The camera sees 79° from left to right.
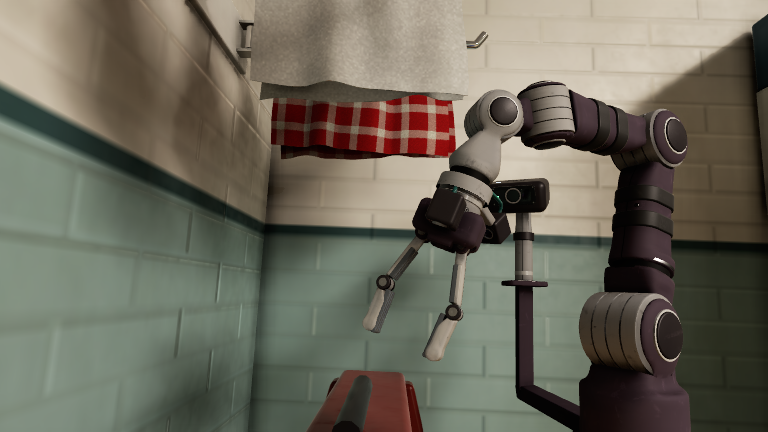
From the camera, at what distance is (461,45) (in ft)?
1.728

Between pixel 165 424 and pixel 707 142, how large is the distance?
114.8 cm

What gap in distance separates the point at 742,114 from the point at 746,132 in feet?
0.136

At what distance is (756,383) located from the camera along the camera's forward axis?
0.928 meters

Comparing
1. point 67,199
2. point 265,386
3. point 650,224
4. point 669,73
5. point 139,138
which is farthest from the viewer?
point 669,73

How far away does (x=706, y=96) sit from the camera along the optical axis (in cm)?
102.6

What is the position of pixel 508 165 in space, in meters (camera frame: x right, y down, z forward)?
(0.271, -0.110, 1.010)

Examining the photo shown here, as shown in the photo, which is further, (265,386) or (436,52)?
(265,386)

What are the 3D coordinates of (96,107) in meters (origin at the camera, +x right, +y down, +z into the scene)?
(-0.266, -0.101, 0.430)

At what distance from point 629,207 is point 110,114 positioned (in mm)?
507

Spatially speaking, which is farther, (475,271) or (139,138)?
(475,271)

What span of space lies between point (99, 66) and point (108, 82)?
0.059 ft

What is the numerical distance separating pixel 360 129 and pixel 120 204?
35.7cm

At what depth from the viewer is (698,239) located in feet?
3.203

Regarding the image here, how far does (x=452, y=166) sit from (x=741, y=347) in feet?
3.016

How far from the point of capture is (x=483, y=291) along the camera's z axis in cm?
96.8

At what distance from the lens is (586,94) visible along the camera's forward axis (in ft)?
3.388

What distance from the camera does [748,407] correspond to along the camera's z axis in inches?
36.28

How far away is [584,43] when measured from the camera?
1.052 m

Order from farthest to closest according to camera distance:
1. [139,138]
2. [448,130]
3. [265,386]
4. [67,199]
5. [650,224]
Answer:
1. [265,386]
2. [448,130]
3. [139,138]
4. [650,224]
5. [67,199]

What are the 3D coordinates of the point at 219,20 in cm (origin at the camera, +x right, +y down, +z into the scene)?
(-24.1, -28.6, 68.0)

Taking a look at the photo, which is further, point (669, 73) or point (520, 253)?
point (669, 73)

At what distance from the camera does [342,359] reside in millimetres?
951
